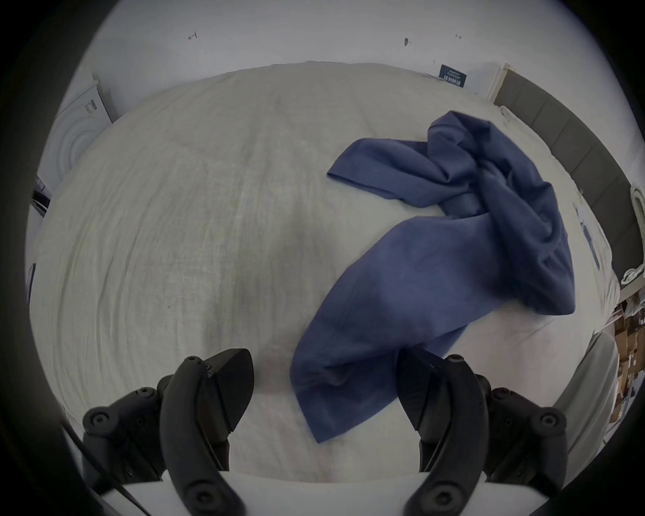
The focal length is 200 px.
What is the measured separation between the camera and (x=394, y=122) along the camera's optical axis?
0.778 ft

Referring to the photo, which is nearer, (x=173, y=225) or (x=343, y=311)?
(x=343, y=311)

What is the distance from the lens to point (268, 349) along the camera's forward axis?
0.109 metres

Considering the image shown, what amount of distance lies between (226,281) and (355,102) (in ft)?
1.102

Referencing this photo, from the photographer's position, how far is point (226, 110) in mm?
246

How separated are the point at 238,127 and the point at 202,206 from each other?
14.3 centimetres

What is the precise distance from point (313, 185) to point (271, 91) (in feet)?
0.984

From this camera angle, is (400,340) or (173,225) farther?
(173,225)

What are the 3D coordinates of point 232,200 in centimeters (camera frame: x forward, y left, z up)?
(15.6, 7.9, 5.1)

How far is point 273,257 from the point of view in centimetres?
13.4

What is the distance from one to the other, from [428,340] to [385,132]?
0.248 metres

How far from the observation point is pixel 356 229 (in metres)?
0.147

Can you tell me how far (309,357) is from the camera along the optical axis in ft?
0.341

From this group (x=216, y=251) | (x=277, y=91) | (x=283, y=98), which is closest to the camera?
(x=216, y=251)

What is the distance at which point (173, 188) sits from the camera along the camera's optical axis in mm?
164

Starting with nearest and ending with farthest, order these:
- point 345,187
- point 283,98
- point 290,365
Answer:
point 290,365
point 345,187
point 283,98

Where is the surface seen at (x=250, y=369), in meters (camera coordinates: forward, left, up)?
(0.097, 0.042, -0.064)

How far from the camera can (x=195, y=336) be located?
107 millimetres

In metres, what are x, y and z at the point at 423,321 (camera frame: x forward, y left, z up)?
(0.111, -0.065, -0.041)

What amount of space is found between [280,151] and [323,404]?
0.734 ft

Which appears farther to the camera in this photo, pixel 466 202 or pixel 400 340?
pixel 466 202

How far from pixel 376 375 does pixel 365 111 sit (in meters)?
0.333

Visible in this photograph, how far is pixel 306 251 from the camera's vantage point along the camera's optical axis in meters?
0.137
